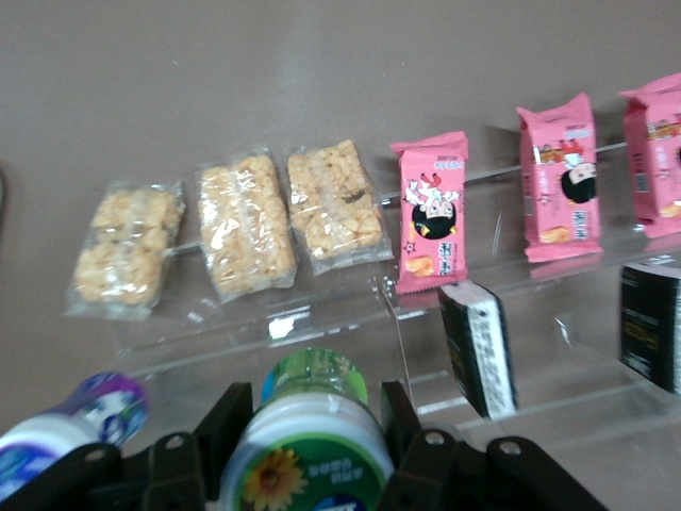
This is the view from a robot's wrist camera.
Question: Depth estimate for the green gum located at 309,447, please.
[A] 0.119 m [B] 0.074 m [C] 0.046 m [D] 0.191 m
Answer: A

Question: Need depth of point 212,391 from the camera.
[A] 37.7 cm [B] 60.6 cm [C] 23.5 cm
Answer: A

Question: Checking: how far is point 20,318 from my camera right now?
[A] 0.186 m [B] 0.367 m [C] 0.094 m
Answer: B

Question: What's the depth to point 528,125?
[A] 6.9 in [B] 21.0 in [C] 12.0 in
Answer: C

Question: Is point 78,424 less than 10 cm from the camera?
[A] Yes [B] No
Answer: B

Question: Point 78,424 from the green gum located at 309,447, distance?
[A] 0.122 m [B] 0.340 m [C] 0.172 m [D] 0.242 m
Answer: C

